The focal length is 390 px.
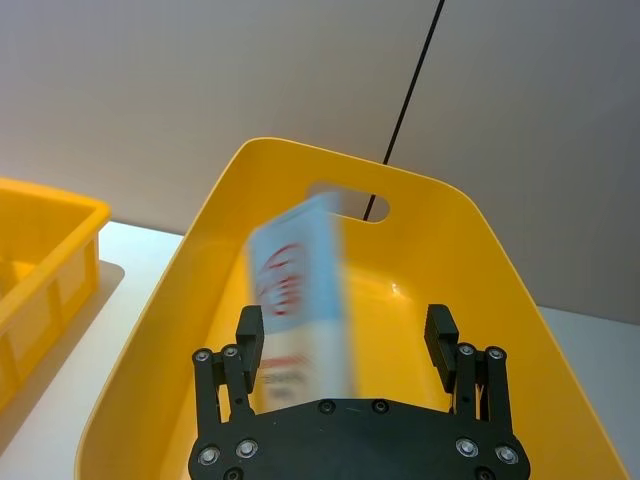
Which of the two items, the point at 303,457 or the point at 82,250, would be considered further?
the point at 82,250

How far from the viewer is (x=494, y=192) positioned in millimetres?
393

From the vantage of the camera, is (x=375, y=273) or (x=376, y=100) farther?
(x=375, y=273)

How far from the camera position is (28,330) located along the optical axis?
0.744 ft

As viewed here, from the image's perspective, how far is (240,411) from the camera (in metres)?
0.13

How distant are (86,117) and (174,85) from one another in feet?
0.29

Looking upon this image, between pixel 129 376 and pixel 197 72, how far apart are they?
262 mm

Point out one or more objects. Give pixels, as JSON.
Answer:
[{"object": "tube", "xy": [298, 290]}]

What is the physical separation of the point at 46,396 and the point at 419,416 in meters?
0.24

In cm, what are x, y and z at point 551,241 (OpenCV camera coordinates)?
(25.1, 0.2, 42.5)

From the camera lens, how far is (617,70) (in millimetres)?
330

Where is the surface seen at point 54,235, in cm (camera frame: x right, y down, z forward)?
(-20.9, -0.3, 30.4)

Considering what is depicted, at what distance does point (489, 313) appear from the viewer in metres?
0.28

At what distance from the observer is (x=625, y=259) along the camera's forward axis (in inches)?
17.27

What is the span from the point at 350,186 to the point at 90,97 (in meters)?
0.24

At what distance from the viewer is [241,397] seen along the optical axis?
0.13 m

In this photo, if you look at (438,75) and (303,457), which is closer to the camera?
(303,457)

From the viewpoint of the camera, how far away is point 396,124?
1.163 ft
